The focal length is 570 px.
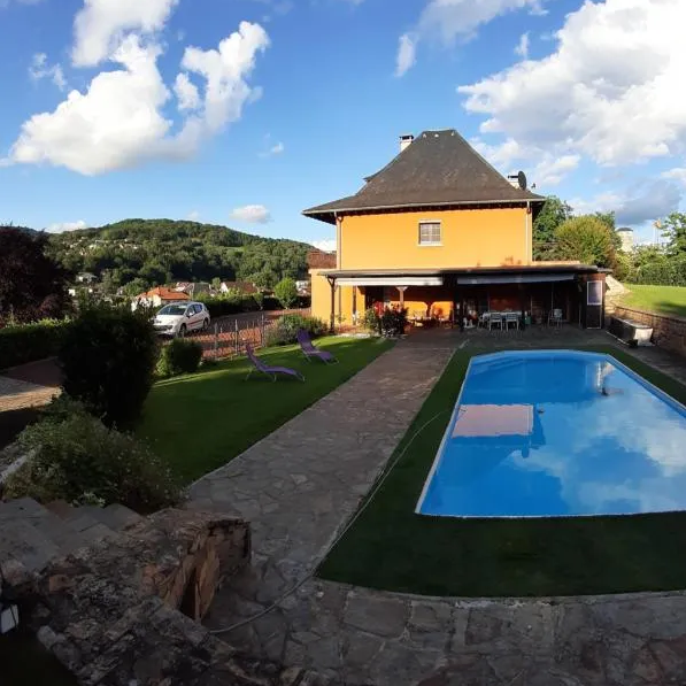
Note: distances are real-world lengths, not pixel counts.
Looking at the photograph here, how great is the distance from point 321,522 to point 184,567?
2.29m

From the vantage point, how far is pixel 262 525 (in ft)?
18.5

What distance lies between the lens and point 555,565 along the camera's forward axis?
472 cm

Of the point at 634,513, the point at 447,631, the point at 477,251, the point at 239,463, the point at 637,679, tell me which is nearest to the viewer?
the point at 637,679

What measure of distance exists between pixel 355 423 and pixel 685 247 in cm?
4288

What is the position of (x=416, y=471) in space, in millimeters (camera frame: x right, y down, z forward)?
(934, 1636, 7286)

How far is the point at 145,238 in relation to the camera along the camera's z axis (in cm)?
7476

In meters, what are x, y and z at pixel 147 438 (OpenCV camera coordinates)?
(-2.79, 1.36, 8.19)

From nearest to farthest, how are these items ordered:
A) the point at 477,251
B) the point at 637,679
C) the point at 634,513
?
the point at 637,679 → the point at 634,513 → the point at 477,251

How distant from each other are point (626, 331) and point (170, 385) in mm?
14367

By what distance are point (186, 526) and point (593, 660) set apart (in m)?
2.69

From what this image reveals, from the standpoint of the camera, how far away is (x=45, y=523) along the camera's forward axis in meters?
4.16

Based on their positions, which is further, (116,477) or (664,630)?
(116,477)

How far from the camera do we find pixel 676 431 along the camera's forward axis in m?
9.82

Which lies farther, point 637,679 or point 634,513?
point 634,513

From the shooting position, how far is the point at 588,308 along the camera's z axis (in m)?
22.7

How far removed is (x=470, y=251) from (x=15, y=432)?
827 inches

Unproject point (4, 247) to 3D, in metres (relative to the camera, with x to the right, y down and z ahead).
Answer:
(-12.91, -3.63, 21.84)

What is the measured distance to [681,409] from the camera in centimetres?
1043

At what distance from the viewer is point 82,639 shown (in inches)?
100

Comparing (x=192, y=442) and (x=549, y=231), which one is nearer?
(x=192, y=442)

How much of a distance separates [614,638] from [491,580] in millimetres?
1020

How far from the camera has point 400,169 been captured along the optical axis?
2822 centimetres
